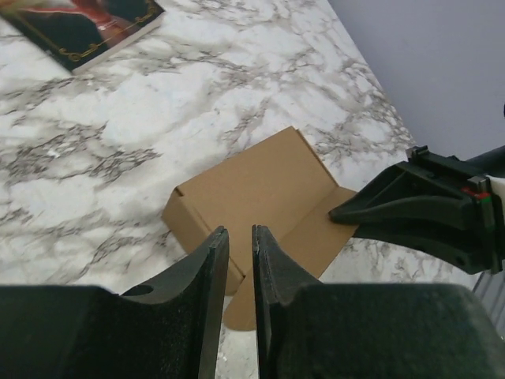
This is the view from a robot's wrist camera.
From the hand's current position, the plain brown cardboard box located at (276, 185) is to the right.
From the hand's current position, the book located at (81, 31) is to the left.
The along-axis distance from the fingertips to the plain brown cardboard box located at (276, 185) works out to 12.3 centimetres.
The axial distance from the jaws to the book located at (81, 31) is 24.1 centimetres.
